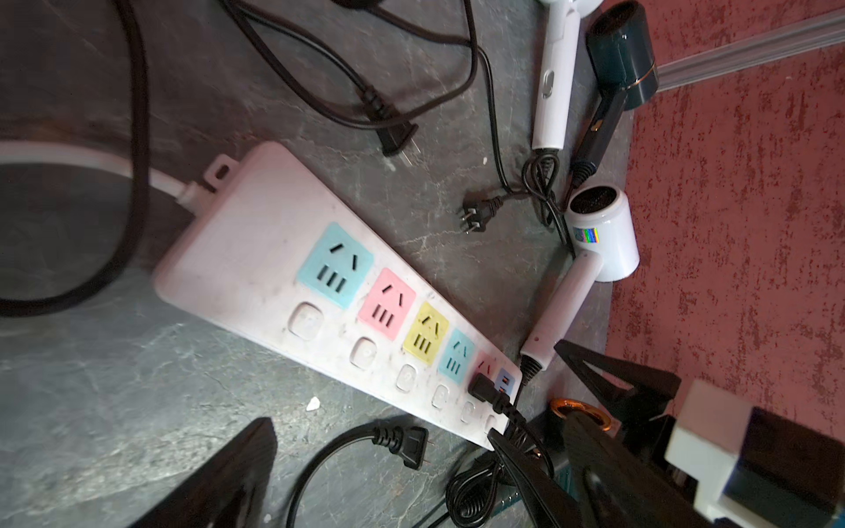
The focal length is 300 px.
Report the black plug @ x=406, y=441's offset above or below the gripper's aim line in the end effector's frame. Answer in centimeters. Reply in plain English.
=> For the arm to point straight at the black plug @ x=406, y=441, its up/down shift in the gripper's frame is 13.2 centimeters down.
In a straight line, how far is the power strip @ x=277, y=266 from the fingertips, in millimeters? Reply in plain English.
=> Measured from the fingertips, the power strip @ x=277, y=266 is 95 millimeters away.
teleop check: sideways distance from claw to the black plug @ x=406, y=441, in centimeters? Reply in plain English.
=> Measured sideways from the fingers, the position of the black plug @ x=406, y=441 is 1.0 centimeters left.
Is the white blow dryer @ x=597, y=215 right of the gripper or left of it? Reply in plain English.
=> Relative to my fingers, the white blow dryer @ x=597, y=215 is on my right.
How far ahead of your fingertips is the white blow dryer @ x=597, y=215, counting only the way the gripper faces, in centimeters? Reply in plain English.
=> The approach depth from the fingertips to the white blow dryer @ x=597, y=215 is about 28.5 centimeters.
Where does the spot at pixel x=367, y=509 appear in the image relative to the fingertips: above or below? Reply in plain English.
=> In the image, the spot at pixel x=367, y=509 is below the fingertips.
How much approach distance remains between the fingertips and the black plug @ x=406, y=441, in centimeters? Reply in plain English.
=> The approach-axis offset between the TCP and the black plug @ x=406, y=441 is 8.4 centimeters.
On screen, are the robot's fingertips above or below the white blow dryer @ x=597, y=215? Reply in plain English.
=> The robot's fingertips appear below the white blow dryer @ x=597, y=215 in the photo.
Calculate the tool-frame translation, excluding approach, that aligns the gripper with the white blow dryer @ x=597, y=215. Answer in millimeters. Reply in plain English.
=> The sideways and vertical offset from the gripper's axis to the white blow dryer @ x=597, y=215 is 217 millimeters right and 28 millimeters down.
